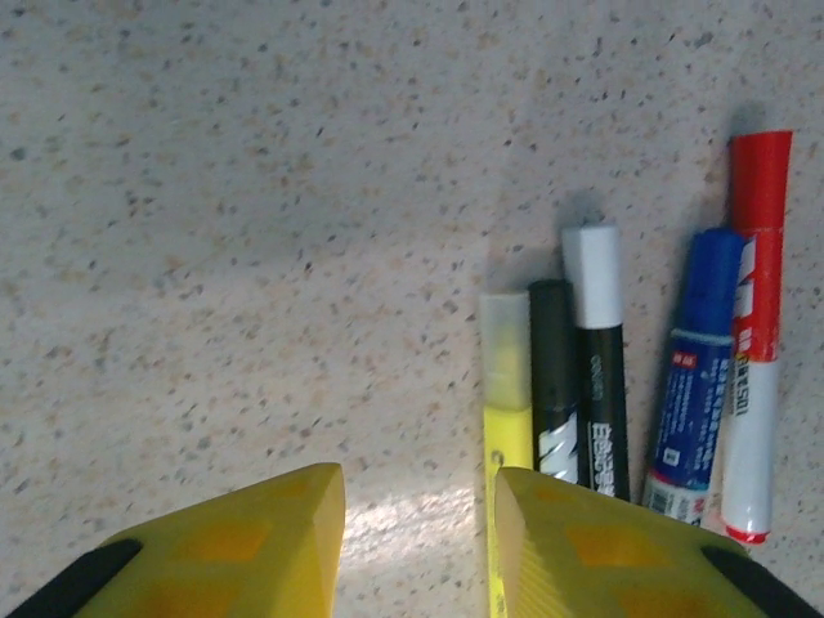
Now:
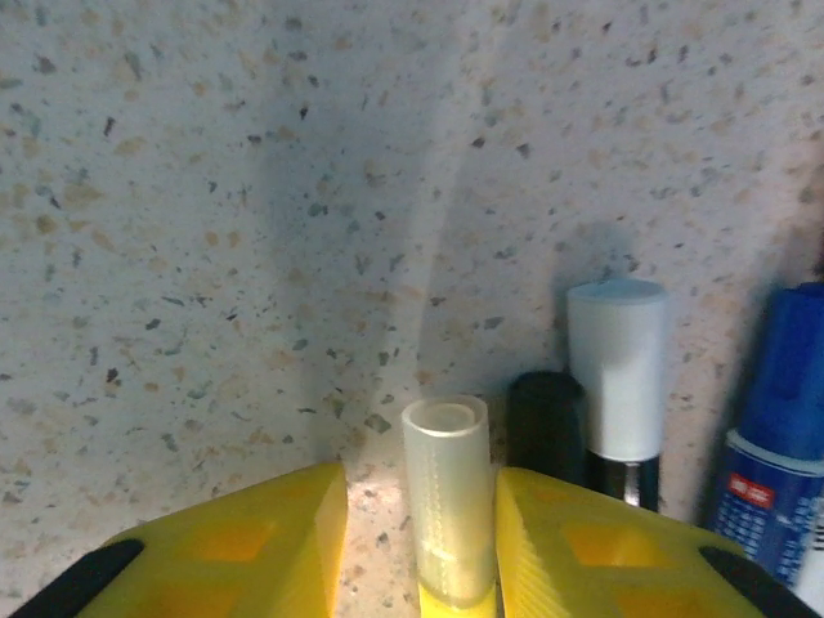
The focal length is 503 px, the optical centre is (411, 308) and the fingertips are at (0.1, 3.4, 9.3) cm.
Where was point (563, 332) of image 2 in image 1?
[560, 256]
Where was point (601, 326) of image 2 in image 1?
[581, 255]
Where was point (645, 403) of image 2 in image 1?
[611, 301]
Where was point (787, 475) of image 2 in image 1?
[705, 346]
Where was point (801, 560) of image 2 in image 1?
[719, 403]
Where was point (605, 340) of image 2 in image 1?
[584, 264]
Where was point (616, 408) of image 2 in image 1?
[592, 303]
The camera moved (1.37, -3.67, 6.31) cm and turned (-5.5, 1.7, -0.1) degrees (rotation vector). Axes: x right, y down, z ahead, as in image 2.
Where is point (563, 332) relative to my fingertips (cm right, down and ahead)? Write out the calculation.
In image 1: (560, 256)
Lens distortion: small
Without the rotation = (560, 256) rotated by (5.5, -1.7, 0.1) degrees = (546, 207)
Parallax in y = 207 - 332 = -125 px
Pixels from centre = 207 - 308 = -101 px
Depth = (focal length * move down - pixels from centre * move ahead) / parallax = (503 * (-3.67) - (-101) * 6.31) / (-125) = (-1846.01 - (-637.31)) / (-125) = -1208.7 / (-125) = 9.7 cm
Right of the camera = (x - centre x) * depth / focal length = (563 - 411) * 9.7 / 503 = 2.9 cm
Down from the camera = (y - centre y) * depth / focal length = (332 - 308) * 9.7 / 503 = 0.5 cm
From the fingertips = (right, down, depth) - fingertips = (2.9, 0.5, 9.7) - (0.1, 3.4, 9.3) = (2.8, -2.9, 0.4) cm
Between the fingers? no
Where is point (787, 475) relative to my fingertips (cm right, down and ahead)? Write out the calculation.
In image 1: (705, 346)
Lens distortion: small
Without the rotation = (705, 346) rotated by (5.5, -1.7, 0.1) degrees = (685, 298)
Parallax in y = 298 - 475 = -177 px
Pixels from centre = 298 - 308 = -10 px
Depth = (focal length * move down - pixels from centre * move ahead) / parallax = (503 * (-3.67) - (-10) * 6.31) / (-177) = (-1846.01 - (-63.1)) / (-177) = -1782.91 / (-177) = 10.1 cm
Right of the camera = (x - centre x) * depth / focal length = (787 - 411) * 10.1 / 503 = 7.5 cm
Down from the camera = (y - centre y) * depth / focal length = (475 - 308) * 10.1 / 503 = 3.4 cm
From the fingertips = (right, down, depth) - fingertips = (7.5, 3.4, 10.1) - (0.1, 3.4, 9.3) = (7.4, 0.0, 0.8) cm
Between the fingers? no
